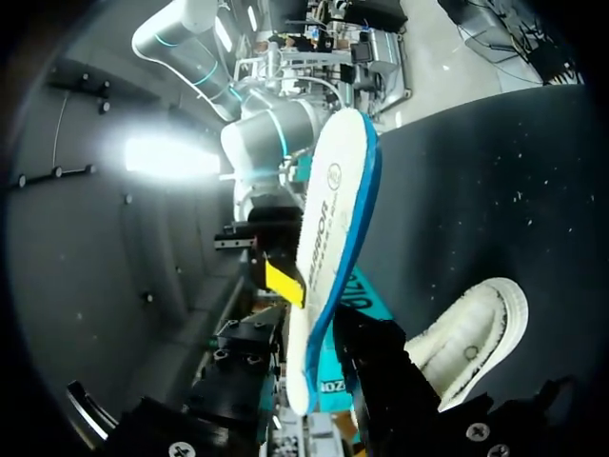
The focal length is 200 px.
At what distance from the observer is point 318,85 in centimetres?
305.8

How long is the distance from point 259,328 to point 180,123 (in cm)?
374.1

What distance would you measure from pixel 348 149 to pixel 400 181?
334 mm

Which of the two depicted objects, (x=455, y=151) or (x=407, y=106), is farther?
(x=407, y=106)

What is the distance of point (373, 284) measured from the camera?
1.654 ft

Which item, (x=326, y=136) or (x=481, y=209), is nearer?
(x=326, y=136)

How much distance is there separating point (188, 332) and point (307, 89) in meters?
5.035

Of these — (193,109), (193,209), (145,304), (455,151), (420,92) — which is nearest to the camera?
(455,151)

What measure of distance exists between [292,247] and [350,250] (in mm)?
134

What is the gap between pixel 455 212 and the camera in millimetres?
207

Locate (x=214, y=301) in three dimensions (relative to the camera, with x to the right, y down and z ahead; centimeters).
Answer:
(-208.2, 146.1, 385.6)

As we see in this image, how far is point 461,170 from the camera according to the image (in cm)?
18.7

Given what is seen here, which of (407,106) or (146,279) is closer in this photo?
(407,106)

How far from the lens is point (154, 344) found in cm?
222.7

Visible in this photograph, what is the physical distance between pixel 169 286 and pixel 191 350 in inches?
48.09

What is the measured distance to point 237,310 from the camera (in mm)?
4437

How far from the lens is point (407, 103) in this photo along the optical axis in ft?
4.299

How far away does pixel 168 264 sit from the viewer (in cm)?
288.0

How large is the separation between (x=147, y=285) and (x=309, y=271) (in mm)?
3408

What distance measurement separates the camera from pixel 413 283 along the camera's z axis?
1.016 ft

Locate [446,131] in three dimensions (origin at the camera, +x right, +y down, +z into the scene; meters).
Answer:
(0.183, -0.137, 0.199)

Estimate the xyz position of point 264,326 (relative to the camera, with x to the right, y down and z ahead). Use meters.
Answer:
(-0.022, 0.043, 0.086)

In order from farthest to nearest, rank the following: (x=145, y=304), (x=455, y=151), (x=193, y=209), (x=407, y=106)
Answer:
1. (x=193, y=209)
2. (x=145, y=304)
3. (x=407, y=106)
4. (x=455, y=151)
